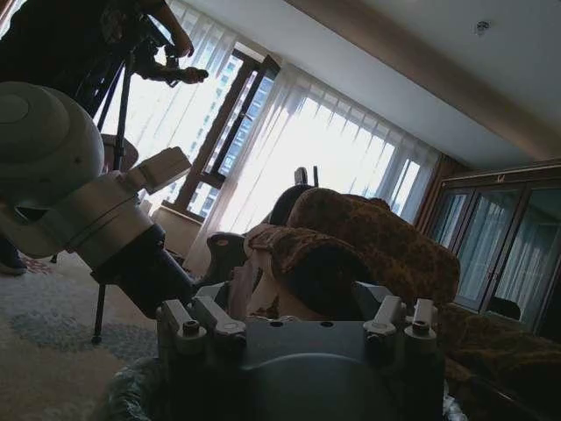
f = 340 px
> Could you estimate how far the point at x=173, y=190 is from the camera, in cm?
About 348.1 cm
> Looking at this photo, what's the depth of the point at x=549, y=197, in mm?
About 2607 mm
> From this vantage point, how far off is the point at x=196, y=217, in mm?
About 3536 mm
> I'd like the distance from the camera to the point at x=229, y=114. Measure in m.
About 3.618 m
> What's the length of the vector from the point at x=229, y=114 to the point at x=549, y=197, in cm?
About 293.4 cm
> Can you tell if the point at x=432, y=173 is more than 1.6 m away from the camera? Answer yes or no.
Yes
